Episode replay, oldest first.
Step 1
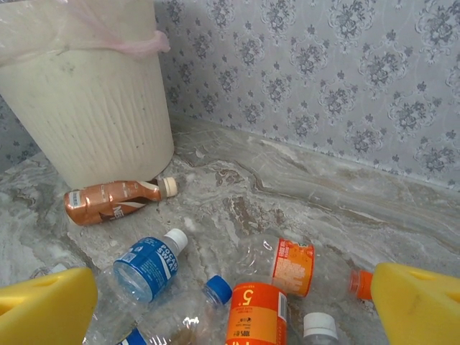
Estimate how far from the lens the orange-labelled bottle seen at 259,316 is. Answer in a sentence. I'd estimate 25.8 centimeters.
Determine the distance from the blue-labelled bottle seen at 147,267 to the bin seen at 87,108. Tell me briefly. 22.2 centimeters
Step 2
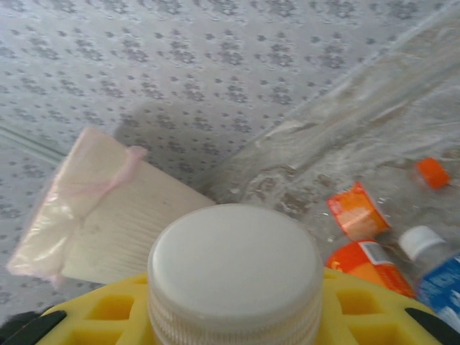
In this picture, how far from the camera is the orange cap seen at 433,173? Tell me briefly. 26.8 centimeters, roughly.
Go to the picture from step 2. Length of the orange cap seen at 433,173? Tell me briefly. around 3.1 centimeters
